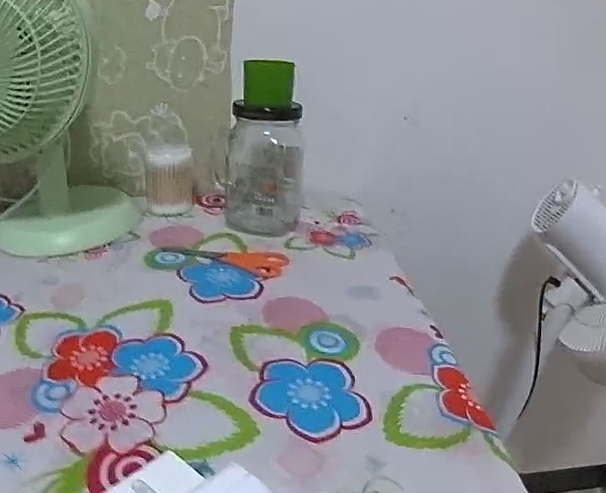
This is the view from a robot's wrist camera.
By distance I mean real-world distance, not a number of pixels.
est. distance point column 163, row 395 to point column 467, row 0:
0.624 m.
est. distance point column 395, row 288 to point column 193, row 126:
0.335 m.
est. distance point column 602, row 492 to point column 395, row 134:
1.148 m.
